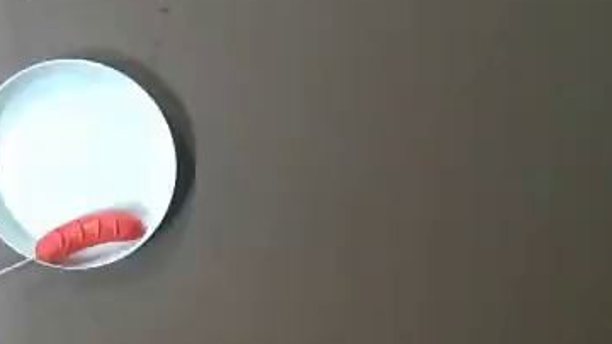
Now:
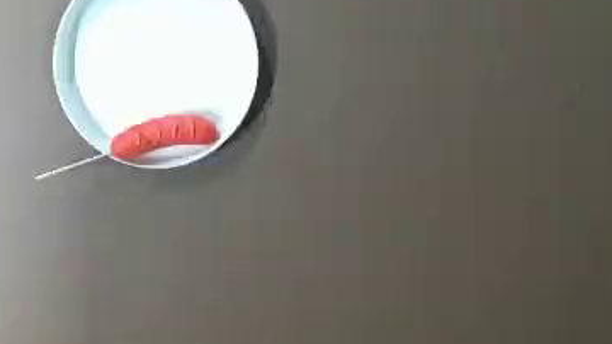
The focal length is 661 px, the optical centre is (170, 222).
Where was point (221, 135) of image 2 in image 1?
[147, 229]
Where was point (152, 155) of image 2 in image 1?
[78, 256]
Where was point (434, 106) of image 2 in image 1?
[359, 181]
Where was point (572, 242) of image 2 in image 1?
[516, 306]
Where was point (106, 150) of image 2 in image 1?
[31, 254]
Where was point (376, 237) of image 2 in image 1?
[317, 318]
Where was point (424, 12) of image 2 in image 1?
[336, 90]
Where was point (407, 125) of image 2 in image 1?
[334, 202]
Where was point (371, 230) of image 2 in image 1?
[311, 311]
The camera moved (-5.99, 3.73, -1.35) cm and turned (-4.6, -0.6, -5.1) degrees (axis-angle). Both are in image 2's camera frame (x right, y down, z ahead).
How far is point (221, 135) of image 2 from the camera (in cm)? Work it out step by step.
Match in image 1: (147, 229)
Lens distortion: small
With the camera's turn undone = (147, 229) rotated by (4.6, 0.6, 5.1) degrees = (156, 174)
Parallax in x = 156 − 221 = -65 px
Pixels from centre = 156 − 170 = -14 px
Depth = (focal length × move right − pixels from centre × move ahead) ÷ parallax = (661 × (-5.99) − (-14) × (-1.35)) ÷ (-65) = (-3959.39 − 18.9) ÷ (-65) = -3978.29 ÷ (-65) = 61.2 cm
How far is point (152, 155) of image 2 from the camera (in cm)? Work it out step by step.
Match in image 1: (78, 256)
Lens distortion: small
With the camera's turn undone = (78, 256) rotated by (4.6, 0.6, 5.1) degrees = (85, 195)
Parallax in x = 85 − 152 = -67 px
Pixels from centre = 85 − 170 = -85 px
Depth = (focal length × move right − pixels from centre × move ahead) ÷ parallax = (661 × (-5.99) − (-85) × (-1.35)) ÷ (-67) = (-3959.39 − 114.75) ÷ (-67) = -4074.14 ÷ (-67) = 60.8 cm
